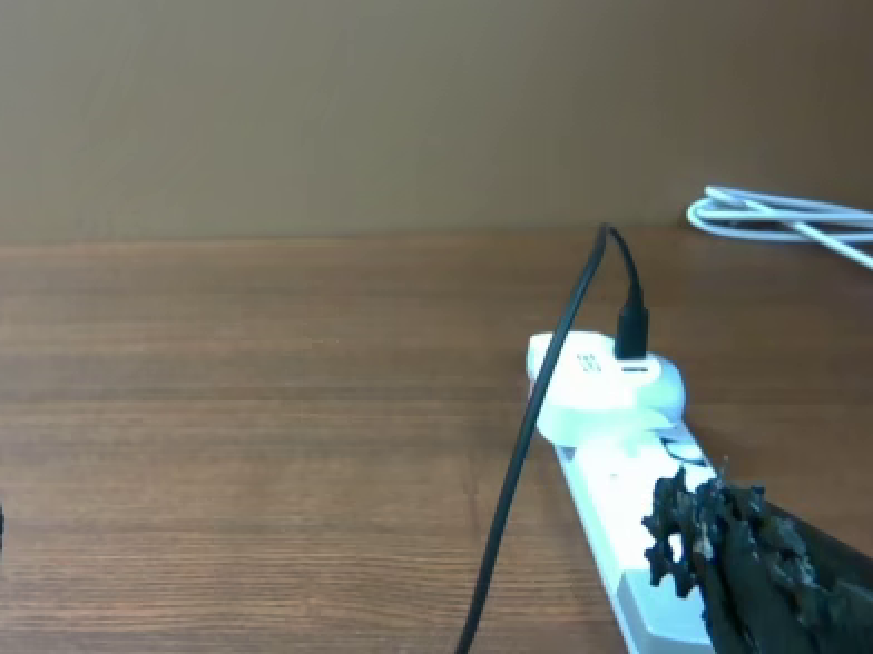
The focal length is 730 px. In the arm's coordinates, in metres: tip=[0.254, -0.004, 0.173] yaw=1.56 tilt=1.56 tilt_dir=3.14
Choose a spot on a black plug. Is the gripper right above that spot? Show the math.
Black plug: pixel (631, 325)
Where the gripper would land: below the image
Error right in the image ≈ 0.130 m
Error up in the image ≈ 0.226 m
Image right, in the arm's axes = (cos(yaw), sin(yaw)) = (cos(1.56), sin(1.56)) = (0.011, 1.000)
Image up, in the arm's axes = (-sin(yaw), cos(yaw)) = (-1.000, 0.011)
Move = error right × image right + error up × image up = 0.130 × (0.011, 1.000) + 0.226 × (-1.000, 0.011) = (-0.225, 0.132) m
Target = tip + move = (0.254, -0.004) + (-0.225, 0.132) = (0.029, 0.128) m
Length of the move = √((-0.225)² + 0.132²) = 0.261 m
Lined up (within 0.02 m)? 0.261 ≥ 0.02, so no
